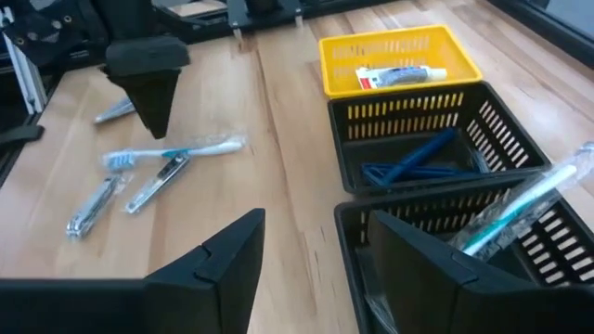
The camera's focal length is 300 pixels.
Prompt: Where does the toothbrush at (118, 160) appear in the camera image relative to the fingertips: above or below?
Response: above

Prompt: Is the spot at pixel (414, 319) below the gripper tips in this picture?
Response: yes

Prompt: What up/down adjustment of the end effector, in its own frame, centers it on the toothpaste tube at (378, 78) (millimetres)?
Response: up by 32 millimetres

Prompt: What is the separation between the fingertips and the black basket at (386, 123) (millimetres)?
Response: 232 millimetres

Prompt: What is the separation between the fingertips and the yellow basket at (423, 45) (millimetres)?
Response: 345 millimetres

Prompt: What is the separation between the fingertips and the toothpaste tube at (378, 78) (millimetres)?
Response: 276 millimetres

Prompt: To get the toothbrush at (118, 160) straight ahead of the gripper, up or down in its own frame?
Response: down

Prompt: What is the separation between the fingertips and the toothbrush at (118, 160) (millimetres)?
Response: 320 millimetres

